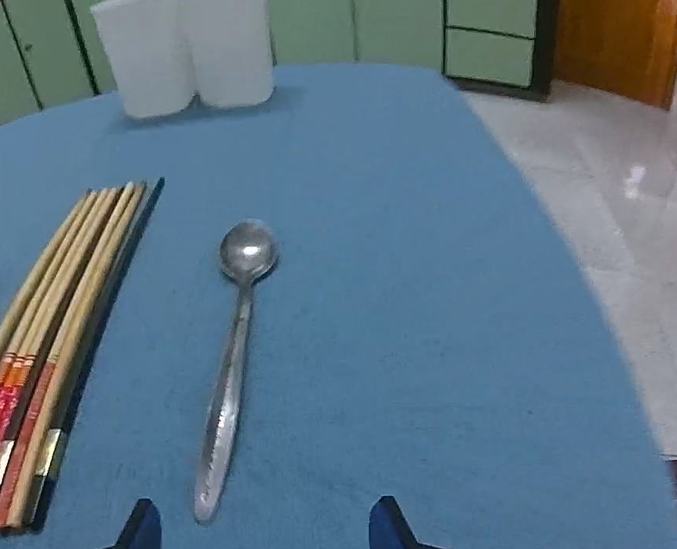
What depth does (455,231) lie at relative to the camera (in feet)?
0.879

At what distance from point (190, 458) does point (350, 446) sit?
0.060 meters

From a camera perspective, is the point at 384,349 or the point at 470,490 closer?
the point at 470,490

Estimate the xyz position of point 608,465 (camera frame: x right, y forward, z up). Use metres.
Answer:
(0.110, 0.158, -0.067)

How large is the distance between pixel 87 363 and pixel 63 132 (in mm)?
364

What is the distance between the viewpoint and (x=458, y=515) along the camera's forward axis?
145mm

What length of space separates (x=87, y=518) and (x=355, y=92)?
421mm

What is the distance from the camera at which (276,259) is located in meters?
0.235

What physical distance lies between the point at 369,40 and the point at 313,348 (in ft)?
6.592

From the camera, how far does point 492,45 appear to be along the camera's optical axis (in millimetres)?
1823

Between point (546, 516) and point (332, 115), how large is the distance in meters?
0.348

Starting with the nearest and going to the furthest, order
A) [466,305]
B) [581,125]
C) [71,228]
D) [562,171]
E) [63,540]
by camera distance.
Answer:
[63,540] < [466,305] < [71,228] < [562,171] < [581,125]

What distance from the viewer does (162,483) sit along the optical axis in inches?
6.01

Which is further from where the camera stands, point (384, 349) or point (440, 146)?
point (440, 146)

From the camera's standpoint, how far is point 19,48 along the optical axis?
5.114 feet

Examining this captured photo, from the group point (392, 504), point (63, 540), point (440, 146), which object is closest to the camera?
point (392, 504)

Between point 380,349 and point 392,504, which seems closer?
point 392,504

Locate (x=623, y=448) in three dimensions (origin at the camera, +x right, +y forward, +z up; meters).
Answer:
(0.121, 0.163, -0.063)

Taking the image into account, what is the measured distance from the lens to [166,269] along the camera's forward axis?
0.807 ft

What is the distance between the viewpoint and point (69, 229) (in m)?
0.267

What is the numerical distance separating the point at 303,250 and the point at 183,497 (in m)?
0.143

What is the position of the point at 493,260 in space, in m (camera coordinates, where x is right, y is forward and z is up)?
(0.083, 0.250, 0.010)

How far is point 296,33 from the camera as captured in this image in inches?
75.41
